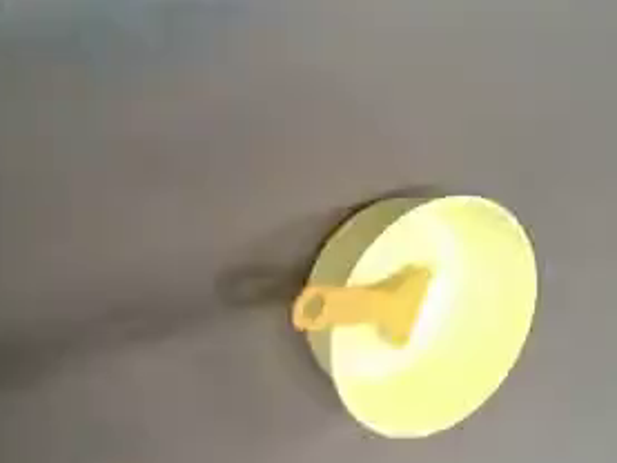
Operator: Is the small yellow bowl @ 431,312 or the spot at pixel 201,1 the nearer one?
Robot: the spot at pixel 201,1
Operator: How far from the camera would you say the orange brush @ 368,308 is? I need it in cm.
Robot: 39.2 cm
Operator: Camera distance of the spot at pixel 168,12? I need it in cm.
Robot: 34.5 cm
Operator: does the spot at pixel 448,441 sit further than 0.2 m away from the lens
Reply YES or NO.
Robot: YES
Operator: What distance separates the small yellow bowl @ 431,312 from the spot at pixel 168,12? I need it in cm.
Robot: 20.3 cm
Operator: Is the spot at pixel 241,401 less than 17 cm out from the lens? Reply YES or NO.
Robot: NO
